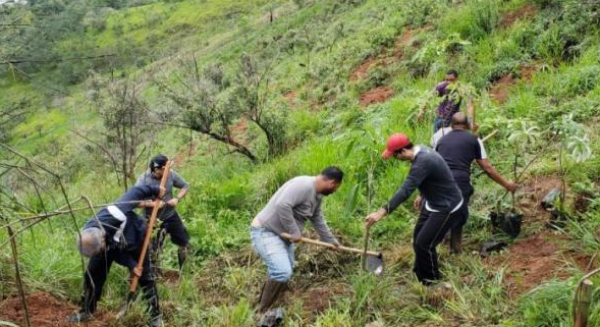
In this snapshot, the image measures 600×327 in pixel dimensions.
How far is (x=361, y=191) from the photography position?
7.08 m

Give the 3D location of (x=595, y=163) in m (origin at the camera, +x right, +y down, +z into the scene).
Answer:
(3.02, 0.00, 5.91)

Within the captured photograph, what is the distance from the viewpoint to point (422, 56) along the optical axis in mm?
8844

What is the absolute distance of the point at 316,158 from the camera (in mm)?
8037

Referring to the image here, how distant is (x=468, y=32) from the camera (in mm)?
11015

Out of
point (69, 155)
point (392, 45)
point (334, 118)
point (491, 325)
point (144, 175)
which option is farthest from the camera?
point (69, 155)

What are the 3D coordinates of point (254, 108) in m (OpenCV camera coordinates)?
(-0.83, -1.00, 10.53)

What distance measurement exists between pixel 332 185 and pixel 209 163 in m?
7.15

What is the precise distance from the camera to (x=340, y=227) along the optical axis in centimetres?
639

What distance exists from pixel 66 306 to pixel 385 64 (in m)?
9.20

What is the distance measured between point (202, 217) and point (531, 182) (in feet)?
12.9

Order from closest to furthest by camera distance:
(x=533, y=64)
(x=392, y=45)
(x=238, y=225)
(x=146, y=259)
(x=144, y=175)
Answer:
(x=146, y=259)
(x=144, y=175)
(x=238, y=225)
(x=533, y=64)
(x=392, y=45)

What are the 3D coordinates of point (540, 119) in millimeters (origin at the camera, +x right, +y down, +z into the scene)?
(3013, -549, 7238)

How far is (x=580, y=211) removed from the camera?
5.26 meters

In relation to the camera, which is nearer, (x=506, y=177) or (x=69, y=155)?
(x=506, y=177)

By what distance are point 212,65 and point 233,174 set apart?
6.18 meters

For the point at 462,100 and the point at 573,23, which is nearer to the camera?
the point at 462,100

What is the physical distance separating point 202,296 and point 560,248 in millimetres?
3277

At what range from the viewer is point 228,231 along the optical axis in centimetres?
706

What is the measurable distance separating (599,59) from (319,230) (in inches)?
209

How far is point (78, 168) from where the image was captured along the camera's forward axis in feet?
48.9

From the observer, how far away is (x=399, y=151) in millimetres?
4792

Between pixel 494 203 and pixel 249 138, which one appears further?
pixel 249 138
